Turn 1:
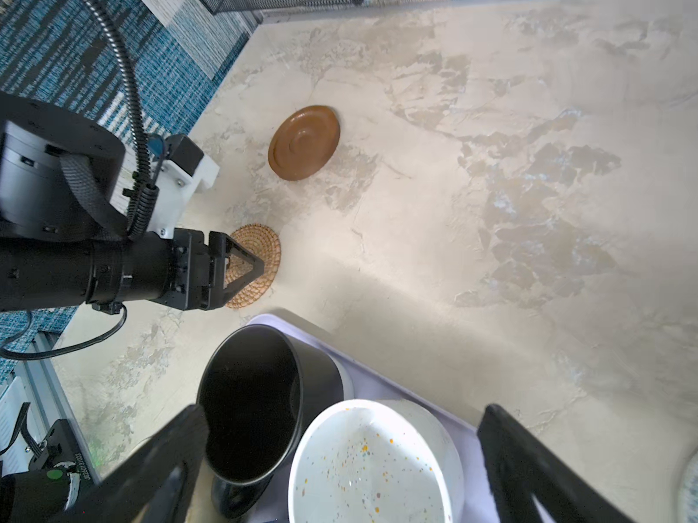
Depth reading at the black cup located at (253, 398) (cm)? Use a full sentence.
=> Seen from the camera, the black cup located at (253, 398) lies at a depth of 24.5 centimeters.
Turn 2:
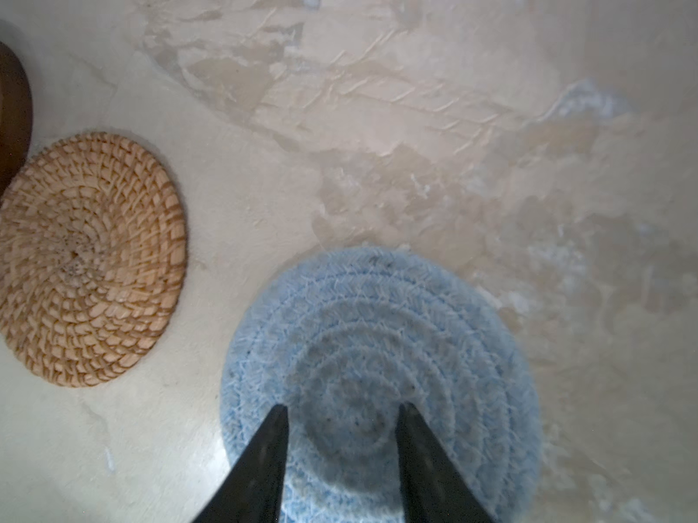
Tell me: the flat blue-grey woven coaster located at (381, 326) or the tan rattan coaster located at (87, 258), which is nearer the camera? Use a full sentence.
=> From the camera's viewpoint, the closer of the flat blue-grey woven coaster located at (381, 326) and the tan rattan coaster located at (87, 258) is the flat blue-grey woven coaster.
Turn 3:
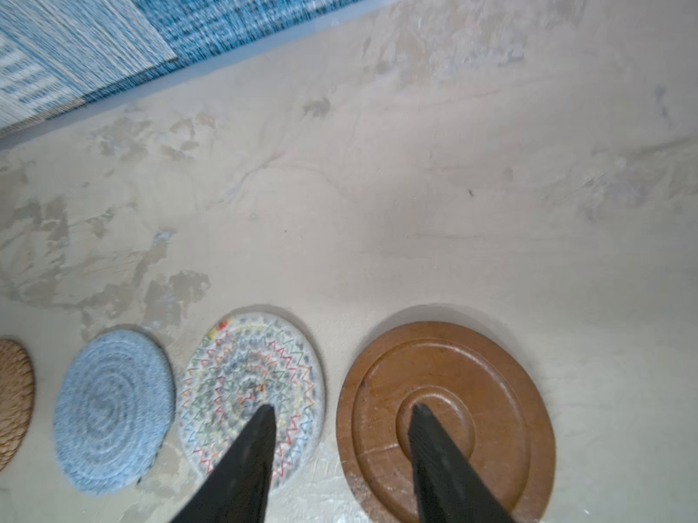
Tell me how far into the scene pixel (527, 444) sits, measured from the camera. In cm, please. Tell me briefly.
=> The camera depth at pixel (527, 444) is 14.8 centimeters.
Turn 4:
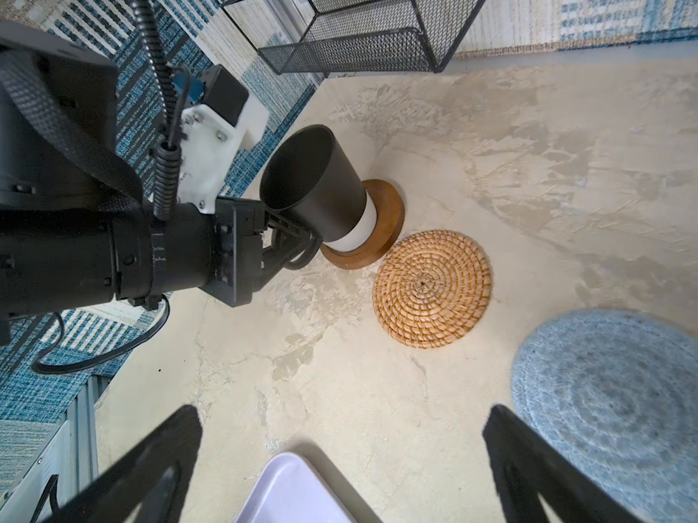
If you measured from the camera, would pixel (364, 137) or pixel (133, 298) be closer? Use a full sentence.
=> Looking at pixel (364, 137) and pixel (133, 298), what sits nearer the lens is pixel (133, 298).
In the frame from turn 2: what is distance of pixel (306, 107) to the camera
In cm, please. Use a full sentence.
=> The distance between the camera and pixel (306, 107) comes out to 11.8 centimeters.
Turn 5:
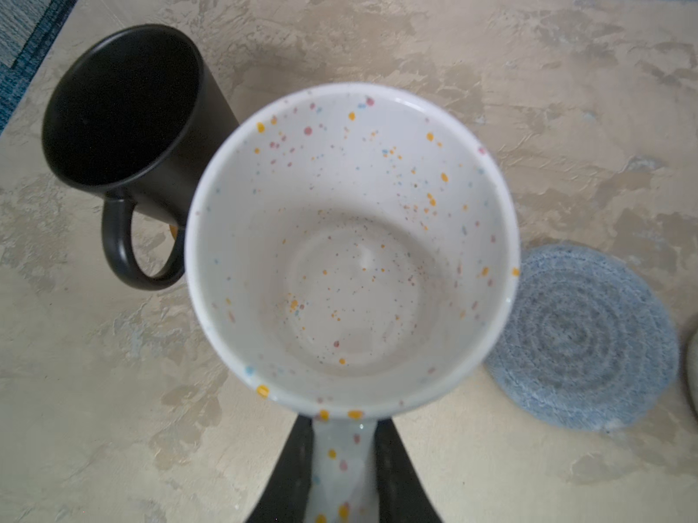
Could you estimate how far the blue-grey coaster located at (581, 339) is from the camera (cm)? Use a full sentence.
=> The camera depth at the blue-grey coaster located at (581, 339) is 18.2 centimeters.
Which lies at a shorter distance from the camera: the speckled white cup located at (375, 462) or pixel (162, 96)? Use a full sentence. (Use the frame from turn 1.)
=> In the comparison between the speckled white cup located at (375, 462) and pixel (162, 96), the closer to the camera is the speckled white cup located at (375, 462).
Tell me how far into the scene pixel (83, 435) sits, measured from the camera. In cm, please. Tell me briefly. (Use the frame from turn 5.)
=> The camera depth at pixel (83, 435) is 21.6 centimeters.
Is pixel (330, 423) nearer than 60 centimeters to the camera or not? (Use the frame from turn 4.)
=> yes
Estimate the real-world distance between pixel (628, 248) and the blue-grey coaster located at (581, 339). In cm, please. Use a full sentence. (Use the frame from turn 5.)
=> The 3D distance between pixel (628, 248) and the blue-grey coaster located at (581, 339) comes to 6.8 centimeters.
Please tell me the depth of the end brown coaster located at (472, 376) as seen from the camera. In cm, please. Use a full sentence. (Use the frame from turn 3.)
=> From where the picture was taken, the end brown coaster located at (472, 376) is about 16.0 centimeters away.
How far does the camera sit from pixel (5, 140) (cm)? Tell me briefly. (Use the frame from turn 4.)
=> In camera coordinates, pixel (5, 140) has a depth of 10.7 centimeters.
